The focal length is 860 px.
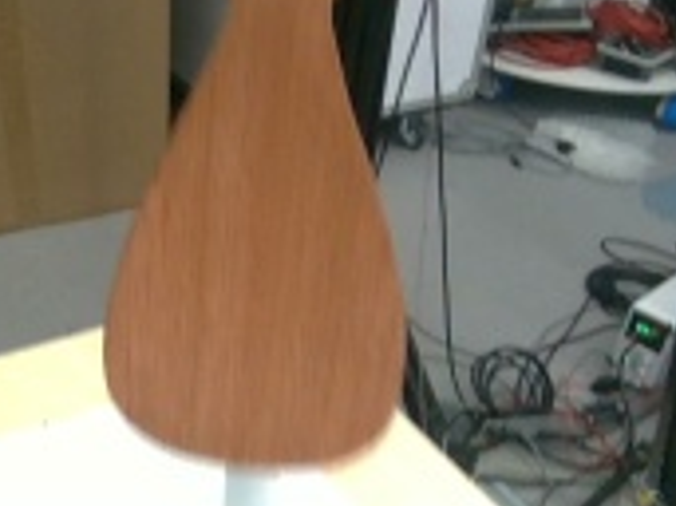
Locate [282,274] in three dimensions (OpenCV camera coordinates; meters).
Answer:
(-0.014, 0.005, 0.216)

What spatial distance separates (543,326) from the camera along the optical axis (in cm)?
183.4

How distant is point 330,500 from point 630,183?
2.080 meters

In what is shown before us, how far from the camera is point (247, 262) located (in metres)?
0.214

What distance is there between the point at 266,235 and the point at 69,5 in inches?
66.18

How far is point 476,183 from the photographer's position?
7.660ft

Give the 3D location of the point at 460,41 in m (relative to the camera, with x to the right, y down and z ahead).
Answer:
(0.326, -0.594, 2.582)

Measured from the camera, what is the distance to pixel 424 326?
1780mm

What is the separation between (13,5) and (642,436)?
140.0cm

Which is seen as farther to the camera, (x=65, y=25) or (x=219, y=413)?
(x=65, y=25)

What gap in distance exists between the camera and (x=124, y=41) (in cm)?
183.0

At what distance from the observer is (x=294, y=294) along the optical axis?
0.715ft

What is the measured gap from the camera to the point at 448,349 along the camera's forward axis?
5.548 ft

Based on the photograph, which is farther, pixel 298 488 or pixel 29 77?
pixel 29 77

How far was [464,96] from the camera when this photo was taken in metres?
2.703

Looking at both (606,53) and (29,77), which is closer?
(29,77)

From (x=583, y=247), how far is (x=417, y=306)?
492 millimetres

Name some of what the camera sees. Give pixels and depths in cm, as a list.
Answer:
- spatula blade (262, 274): 21.6 cm
